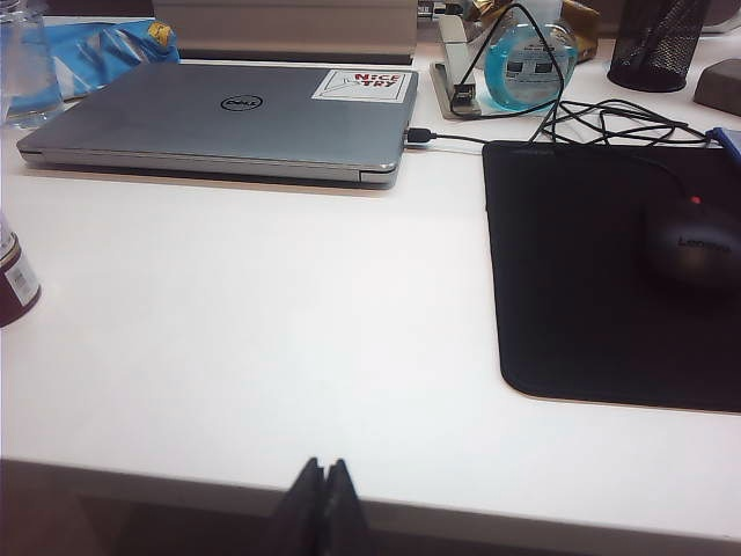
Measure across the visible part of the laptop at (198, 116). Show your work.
Real size ≈ 32.0 cm
Edge pixels: (71, 108), (403, 130)
Size in the image = √((403 − 71)² + (130 − 108)²) = 333 px
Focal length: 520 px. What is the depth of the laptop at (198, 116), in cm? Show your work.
Distance from the camera = focal length × real size ÷ size in the image = 520 × 32.0 ÷ 333 = 50.0 cm
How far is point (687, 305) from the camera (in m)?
0.303
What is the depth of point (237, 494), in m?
0.226
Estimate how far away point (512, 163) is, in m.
0.444
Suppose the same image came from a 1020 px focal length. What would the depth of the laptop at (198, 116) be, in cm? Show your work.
Distance from the camera = focal length × real size ÷ size in the image = 1020 × 32.0 ÷ 333 = 98.0 cm
